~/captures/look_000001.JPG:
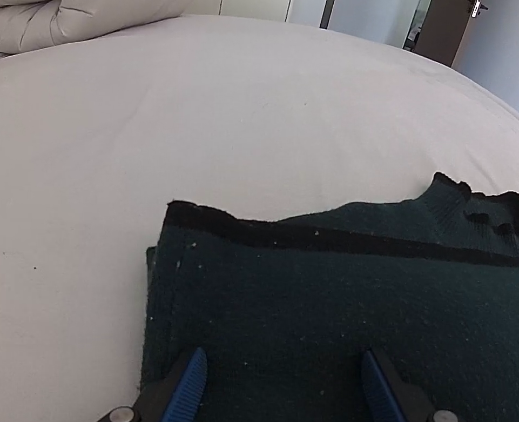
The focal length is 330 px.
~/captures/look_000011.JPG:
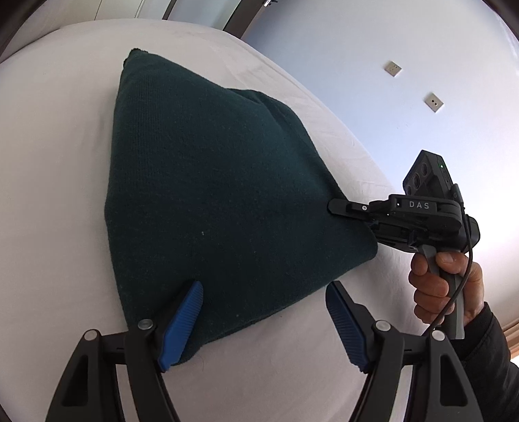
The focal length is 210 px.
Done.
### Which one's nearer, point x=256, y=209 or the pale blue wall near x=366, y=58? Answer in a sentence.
I'd say point x=256, y=209.

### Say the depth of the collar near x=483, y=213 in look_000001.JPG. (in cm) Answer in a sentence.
The camera is 22.0 centimetres from the collar near x=483, y=213 in look_000001.JPG.

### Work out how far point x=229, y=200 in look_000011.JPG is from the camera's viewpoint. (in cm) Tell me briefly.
About 17.0 centimetres from the camera.

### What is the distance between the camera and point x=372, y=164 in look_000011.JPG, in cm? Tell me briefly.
Depth: 45.6 centimetres.

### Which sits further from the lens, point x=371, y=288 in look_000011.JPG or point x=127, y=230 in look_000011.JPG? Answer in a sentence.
My answer is point x=371, y=288 in look_000011.JPG.

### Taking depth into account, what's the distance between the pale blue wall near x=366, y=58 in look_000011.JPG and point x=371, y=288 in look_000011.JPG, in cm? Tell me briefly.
Around 147.1 centimetres.

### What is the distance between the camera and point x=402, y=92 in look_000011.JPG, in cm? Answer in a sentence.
I'd say 89.0 centimetres.

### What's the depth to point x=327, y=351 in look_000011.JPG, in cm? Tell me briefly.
Depth: 15.2 centimetres.

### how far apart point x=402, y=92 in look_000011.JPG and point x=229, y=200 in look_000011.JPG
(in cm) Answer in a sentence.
I get 133.7 centimetres.

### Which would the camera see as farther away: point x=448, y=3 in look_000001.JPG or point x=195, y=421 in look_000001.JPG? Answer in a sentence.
The farther one is point x=448, y=3 in look_000001.JPG.

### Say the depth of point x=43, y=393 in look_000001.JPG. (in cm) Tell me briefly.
Estimated at 9.3 centimetres.

